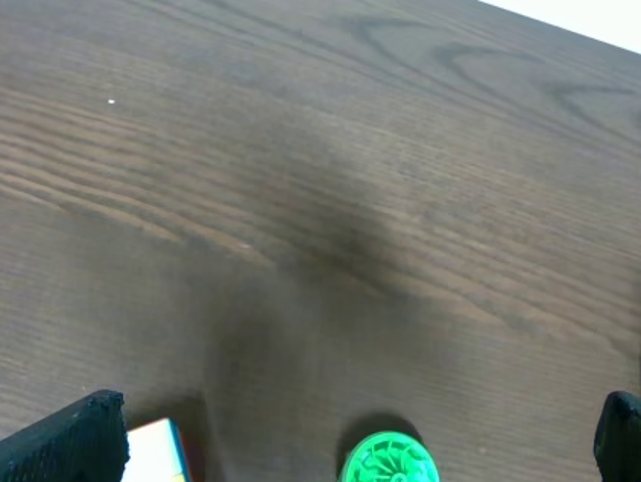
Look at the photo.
Compared with the fingertips, the round green toy located at column 389, row 473 sits off to the side by 1.8 cm right.
The fingertips would come level with the round green toy located at column 389, row 473 after a forward move of 10.5 cm.
Per the wrist feed, pointing the jaws at the round green toy located at column 389, row 473 needs a move down.
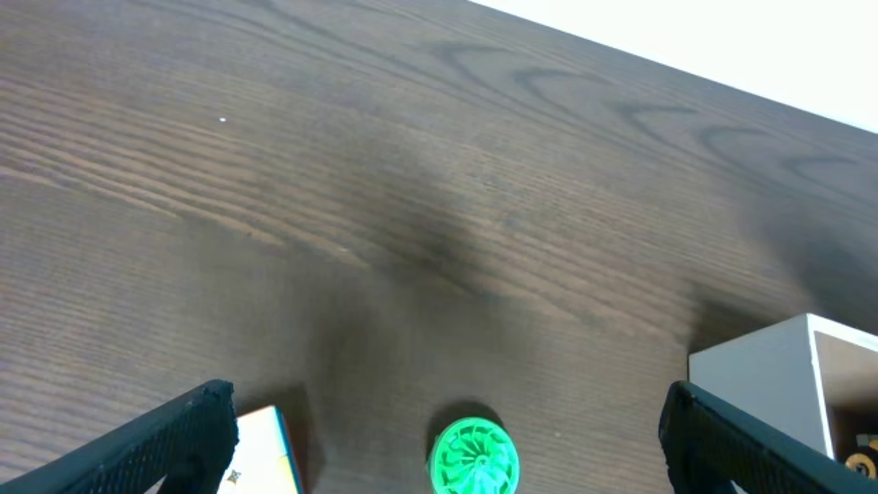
Compared with the fingertips, the round green toy located at column 473, row 457 sits off to the side by 1.8 cm right.
The fingertips would come level with the round green toy located at column 473, row 457 after a forward move of 10.4 cm.
Per the wrist feed, pointing the jaws at the round green toy located at column 473, row 457 needs a move down.
